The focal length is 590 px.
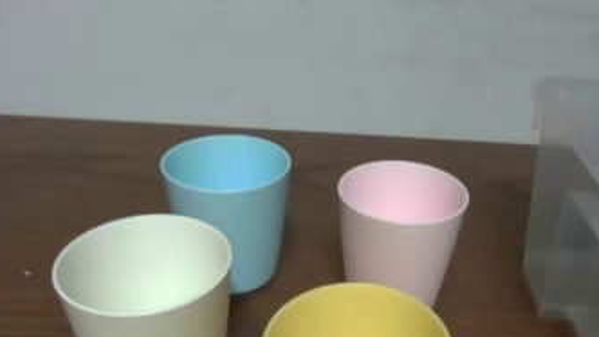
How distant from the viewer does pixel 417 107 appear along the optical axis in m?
0.589

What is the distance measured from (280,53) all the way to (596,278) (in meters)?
0.378

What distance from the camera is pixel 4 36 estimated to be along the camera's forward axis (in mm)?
606

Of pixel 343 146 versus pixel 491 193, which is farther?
pixel 343 146

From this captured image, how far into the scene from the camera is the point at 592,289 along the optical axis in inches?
11.77

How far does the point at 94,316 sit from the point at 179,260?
6.8 cm

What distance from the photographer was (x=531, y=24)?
54.1 cm

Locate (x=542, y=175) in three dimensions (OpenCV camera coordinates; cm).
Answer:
(14.9, 0.4, 34.5)

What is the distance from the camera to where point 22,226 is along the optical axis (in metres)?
0.454

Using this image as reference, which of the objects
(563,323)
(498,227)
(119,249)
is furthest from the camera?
(498,227)

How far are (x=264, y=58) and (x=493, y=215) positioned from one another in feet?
0.874

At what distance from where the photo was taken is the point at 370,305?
0.255m

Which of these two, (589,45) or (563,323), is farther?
(589,45)

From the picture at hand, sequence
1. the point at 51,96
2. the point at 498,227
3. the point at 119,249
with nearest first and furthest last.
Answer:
1. the point at 119,249
2. the point at 498,227
3. the point at 51,96

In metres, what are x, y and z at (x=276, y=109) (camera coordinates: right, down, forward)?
(-0.020, -0.058, 0.607)

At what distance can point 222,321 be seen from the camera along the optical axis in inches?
10.95

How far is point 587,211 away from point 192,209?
0.209 meters

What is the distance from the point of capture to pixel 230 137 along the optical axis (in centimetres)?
38.7

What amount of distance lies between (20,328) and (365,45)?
14.68 inches

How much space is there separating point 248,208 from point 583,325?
21.0cm

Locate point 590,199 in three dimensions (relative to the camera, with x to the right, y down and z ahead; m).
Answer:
(0.143, 0.014, 0.271)

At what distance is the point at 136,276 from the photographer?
306 millimetres

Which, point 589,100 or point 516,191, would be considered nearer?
point 589,100
